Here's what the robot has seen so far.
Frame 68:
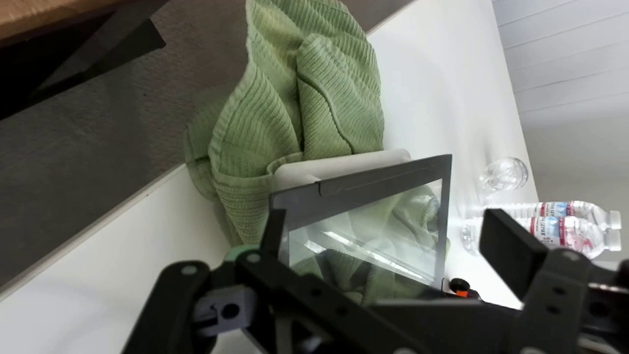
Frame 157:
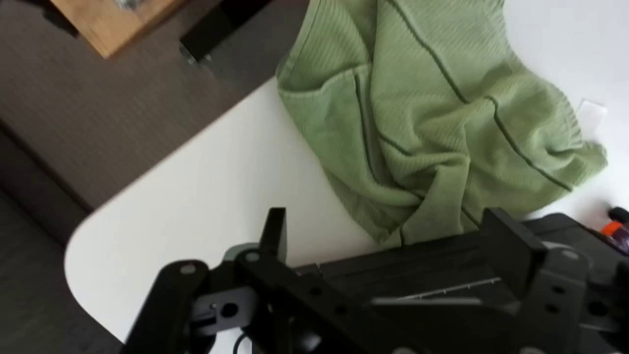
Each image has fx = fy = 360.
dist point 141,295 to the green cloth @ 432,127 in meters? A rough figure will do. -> Approx. 0.36 m.
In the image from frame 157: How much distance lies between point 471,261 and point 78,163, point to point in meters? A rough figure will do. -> Approx. 1.13 m.
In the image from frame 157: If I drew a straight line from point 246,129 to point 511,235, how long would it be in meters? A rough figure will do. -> Approx. 0.27 m.
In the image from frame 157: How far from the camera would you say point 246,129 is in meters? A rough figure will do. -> Approx. 0.36 m.
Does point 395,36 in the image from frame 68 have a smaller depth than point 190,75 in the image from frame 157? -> Yes.
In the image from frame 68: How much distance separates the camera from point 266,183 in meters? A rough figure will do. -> Approx. 0.22 m.
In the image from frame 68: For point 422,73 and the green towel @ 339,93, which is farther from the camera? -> Point 422,73.
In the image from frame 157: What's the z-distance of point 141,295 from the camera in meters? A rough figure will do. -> Approx. 0.40 m.
